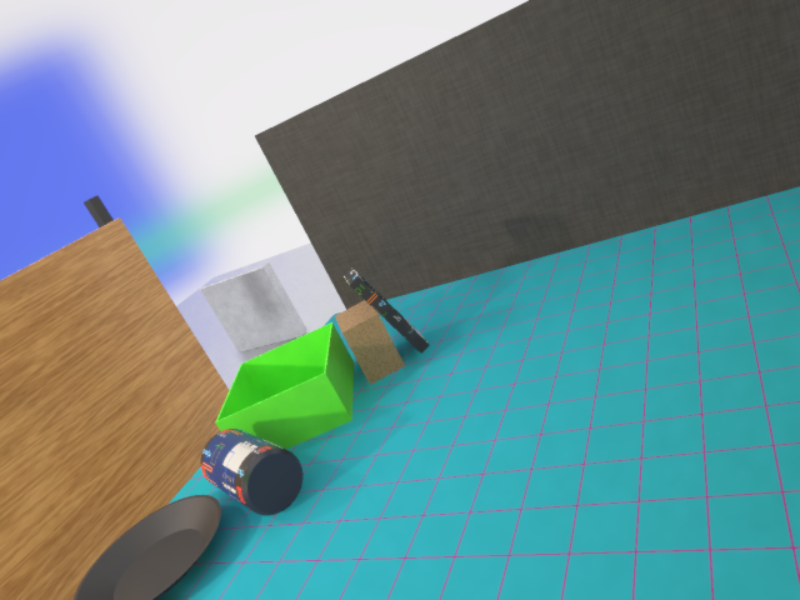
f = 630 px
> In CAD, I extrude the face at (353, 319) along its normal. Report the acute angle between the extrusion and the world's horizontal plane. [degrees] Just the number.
89
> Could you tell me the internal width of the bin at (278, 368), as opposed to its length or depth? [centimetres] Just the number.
13.8
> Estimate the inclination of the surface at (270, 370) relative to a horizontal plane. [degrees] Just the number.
90
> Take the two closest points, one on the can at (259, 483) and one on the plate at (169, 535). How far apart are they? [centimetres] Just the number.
1.0
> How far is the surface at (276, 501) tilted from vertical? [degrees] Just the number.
1
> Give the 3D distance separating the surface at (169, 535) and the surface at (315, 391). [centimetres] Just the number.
21.8
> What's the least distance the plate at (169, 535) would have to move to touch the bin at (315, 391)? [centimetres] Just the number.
6.6
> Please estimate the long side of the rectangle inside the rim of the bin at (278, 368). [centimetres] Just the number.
15.5
